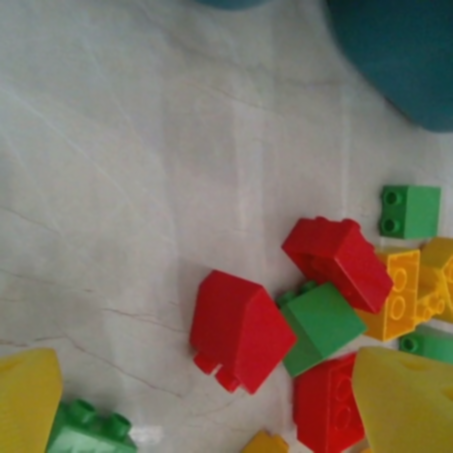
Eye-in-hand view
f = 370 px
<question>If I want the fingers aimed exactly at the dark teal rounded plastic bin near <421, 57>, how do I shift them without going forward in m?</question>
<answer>Right 0.096 m, then up 0.069 m.</answer>
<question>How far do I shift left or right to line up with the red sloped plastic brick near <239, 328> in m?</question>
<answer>Right 0.012 m.</answer>
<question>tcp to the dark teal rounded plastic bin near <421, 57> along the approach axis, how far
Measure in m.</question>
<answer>About 0.111 m.</answer>
